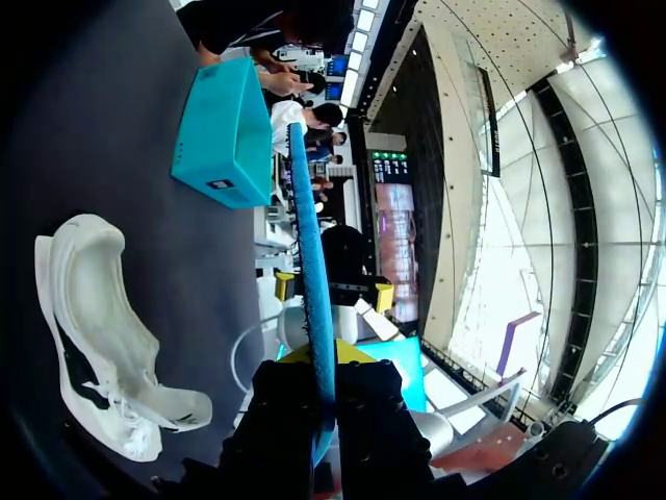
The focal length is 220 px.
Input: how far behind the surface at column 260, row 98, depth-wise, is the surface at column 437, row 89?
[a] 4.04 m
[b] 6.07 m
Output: a
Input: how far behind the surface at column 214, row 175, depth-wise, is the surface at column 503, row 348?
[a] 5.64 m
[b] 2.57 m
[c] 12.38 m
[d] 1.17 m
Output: d
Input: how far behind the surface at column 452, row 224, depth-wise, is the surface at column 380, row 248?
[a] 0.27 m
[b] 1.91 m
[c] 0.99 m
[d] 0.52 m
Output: b
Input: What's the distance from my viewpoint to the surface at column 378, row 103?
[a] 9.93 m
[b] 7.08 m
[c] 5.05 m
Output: b
